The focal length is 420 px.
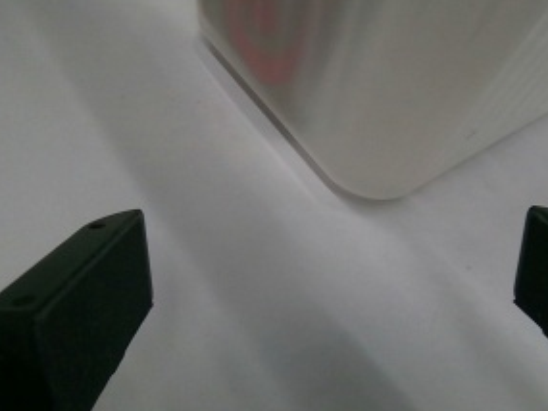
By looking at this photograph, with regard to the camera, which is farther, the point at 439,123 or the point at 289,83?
the point at 289,83

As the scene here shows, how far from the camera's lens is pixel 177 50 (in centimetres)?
18.9

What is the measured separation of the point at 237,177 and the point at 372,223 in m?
0.05

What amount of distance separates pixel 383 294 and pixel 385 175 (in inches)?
1.61

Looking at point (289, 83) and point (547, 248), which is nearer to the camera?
point (547, 248)

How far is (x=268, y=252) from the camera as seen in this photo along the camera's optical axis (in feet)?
0.46

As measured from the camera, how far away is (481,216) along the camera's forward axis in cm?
16.9

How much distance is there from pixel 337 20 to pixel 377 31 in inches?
0.56

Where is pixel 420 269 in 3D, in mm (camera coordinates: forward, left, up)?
(149, -53, -23)

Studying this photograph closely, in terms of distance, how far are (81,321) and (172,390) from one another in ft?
0.18

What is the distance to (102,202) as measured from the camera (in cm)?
14.0

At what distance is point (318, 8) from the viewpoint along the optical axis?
11.9 centimetres

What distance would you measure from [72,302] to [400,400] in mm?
99

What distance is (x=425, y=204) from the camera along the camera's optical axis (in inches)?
6.54

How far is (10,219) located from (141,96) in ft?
0.22

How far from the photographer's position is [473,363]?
13.2 centimetres

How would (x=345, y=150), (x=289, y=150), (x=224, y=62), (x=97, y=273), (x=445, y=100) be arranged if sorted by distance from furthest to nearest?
1. (x=224, y=62)
2. (x=289, y=150)
3. (x=345, y=150)
4. (x=445, y=100)
5. (x=97, y=273)

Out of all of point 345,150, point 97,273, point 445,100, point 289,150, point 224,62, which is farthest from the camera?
point 224,62

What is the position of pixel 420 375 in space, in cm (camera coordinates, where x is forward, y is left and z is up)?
(12.7, -4.5, -5.2)

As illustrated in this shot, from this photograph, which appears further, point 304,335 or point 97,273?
point 304,335

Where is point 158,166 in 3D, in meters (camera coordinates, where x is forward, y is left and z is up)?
(0.152, 0.041, 0.014)

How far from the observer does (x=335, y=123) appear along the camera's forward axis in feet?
0.46

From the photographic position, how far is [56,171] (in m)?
0.14
